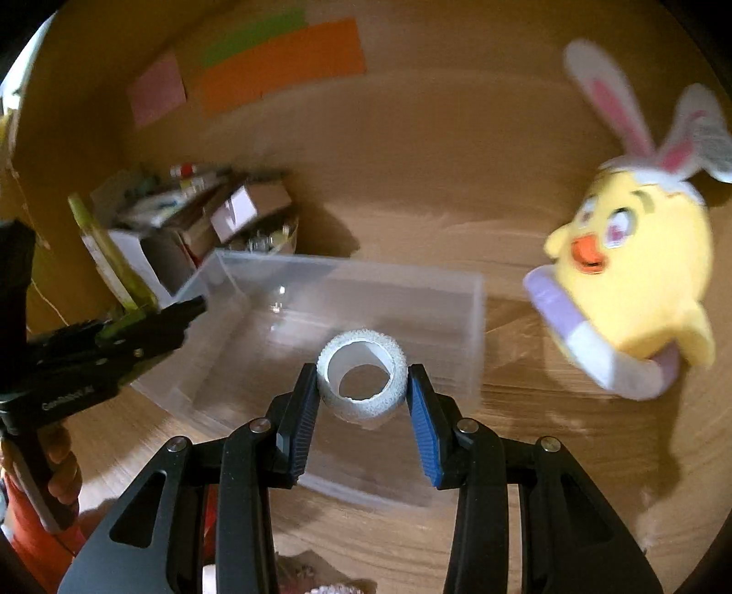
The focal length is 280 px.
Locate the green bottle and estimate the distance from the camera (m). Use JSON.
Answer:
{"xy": [121, 267], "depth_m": 0.279}

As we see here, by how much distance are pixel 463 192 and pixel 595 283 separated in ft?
0.531

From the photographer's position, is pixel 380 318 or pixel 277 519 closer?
pixel 277 519

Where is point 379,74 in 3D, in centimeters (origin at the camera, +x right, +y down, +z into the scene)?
(1.7, -20.7, 19.3)

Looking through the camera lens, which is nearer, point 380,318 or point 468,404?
point 468,404

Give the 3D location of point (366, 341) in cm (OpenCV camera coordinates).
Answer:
(0.2, 1.7, 12.6)

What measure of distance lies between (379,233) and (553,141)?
0.731 feet

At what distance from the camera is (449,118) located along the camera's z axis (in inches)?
8.13

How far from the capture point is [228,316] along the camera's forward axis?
11.15 inches

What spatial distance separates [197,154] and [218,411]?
1.090 ft

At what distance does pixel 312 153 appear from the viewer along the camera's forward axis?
10.84 inches

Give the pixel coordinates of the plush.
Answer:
[641, 274]

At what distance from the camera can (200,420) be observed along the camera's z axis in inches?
8.60

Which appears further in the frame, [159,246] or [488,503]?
[159,246]

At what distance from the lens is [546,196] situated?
22.3cm

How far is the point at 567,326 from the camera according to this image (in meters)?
0.148

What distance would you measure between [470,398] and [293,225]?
256 mm

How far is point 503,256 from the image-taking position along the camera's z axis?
0.956 feet

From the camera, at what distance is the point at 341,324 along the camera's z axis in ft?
0.902
